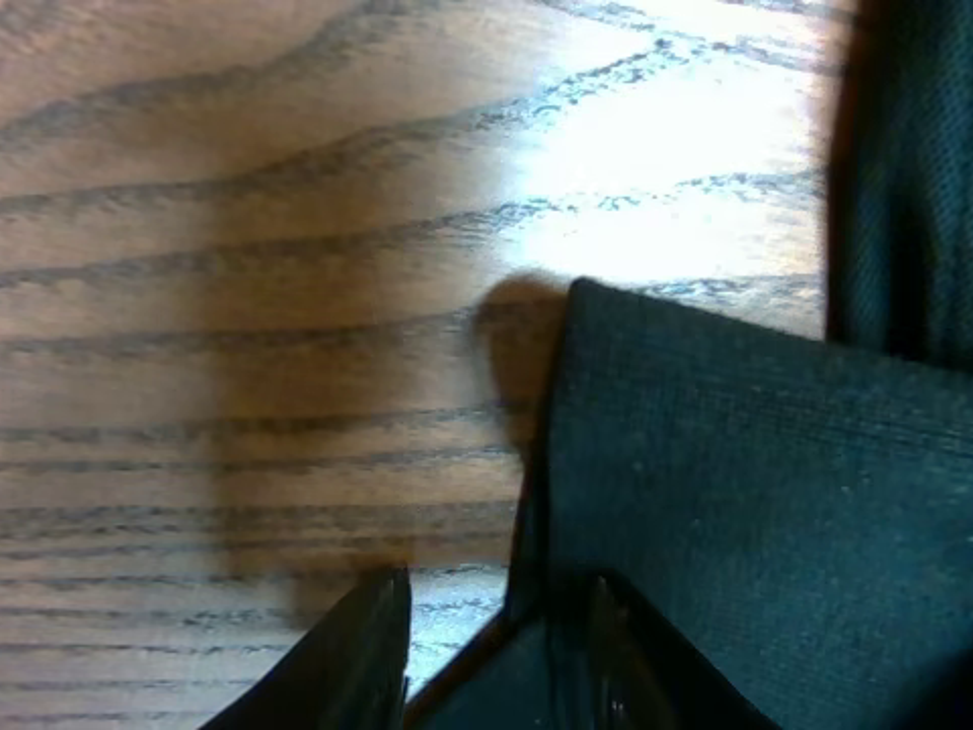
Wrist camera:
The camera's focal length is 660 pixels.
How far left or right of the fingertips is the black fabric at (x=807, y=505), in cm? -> right by 4.4 centimeters
